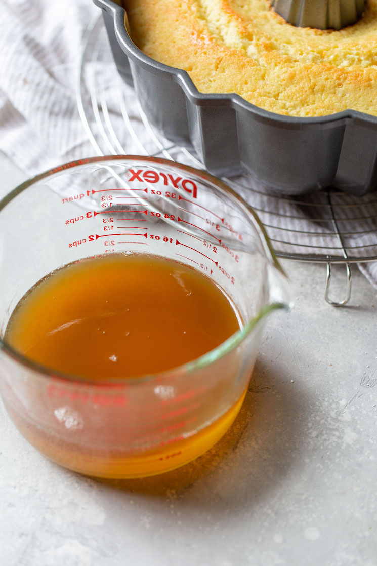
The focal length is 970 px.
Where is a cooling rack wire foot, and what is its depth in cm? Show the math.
Pixel: (329, 285)
Edges: (336, 306), (346, 263)
Size in pixels = sqrt((346 - 336)^2 + (306 - 263)^2) = 44 px
Real size ≈ 2.5 cm
Distance = focal length * real size / size in pixels = 970 * 2.5 / 44 = 55.1 cm
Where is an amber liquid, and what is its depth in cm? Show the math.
Pixel: (122, 337)
Edges: (6, 332), (236, 330)
Size in pixels = sqrt((236 - 6)^2 + (332 - 330)^2) = 230 px
Real size ≈ 11.5 cm
Distance = focal length * real size / size in pixels = 970 * 11.5 / 230 = 48.5 cm
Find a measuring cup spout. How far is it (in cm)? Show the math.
Pixel: (278, 288)
Edges: (275, 263), (282, 308)
Size in pixels = sqrt((282 - 275)^2 + (308 - 263)^2) = 46 px
Real size ≈ 2.1 cm
Distance = focal length * real size / size in pixels = 970 * 2.1 / 46 = 44.3 cm
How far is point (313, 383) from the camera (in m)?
0.513
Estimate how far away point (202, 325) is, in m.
0.489
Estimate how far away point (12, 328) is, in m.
0.490
